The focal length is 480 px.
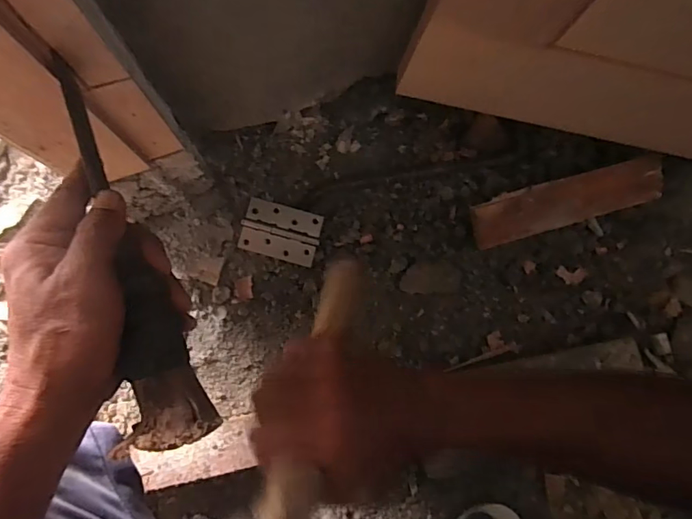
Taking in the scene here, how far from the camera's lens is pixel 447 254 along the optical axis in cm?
65.2

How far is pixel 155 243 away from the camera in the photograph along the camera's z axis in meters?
0.302

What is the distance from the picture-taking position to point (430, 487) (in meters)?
0.608

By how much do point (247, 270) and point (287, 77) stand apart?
0.799ft

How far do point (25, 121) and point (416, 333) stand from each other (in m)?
0.482

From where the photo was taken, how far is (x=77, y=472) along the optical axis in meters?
0.342

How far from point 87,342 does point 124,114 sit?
8.31 inches

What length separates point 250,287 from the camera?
62.3cm

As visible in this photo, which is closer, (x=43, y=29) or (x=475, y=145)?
(x=43, y=29)

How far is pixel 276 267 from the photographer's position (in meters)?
0.628

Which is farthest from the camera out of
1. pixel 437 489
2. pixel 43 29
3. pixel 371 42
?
pixel 437 489

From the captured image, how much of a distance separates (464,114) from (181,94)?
39.2 centimetres

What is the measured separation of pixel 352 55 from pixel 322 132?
12.4 cm

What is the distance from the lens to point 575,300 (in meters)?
0.655

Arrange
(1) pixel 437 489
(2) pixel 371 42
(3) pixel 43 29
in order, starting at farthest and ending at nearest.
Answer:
(1) pixel 437 489 > (2) pixel 371 42 > (3) pixel 43 29

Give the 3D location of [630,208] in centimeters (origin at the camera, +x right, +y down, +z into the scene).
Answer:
(40.1, -7.2, 66.4)

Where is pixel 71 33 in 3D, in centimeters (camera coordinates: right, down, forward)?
(-16.4, -13.5, 28.7)

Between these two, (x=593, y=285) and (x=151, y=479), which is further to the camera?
(x=593, y=285)

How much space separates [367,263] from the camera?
25.35 inches

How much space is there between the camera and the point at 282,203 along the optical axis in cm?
64.1

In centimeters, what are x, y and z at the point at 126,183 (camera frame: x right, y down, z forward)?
(-22.5, -7.8, 49.3)

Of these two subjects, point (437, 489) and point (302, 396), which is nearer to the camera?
point (302, 396)

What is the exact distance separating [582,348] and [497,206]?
22.5cm
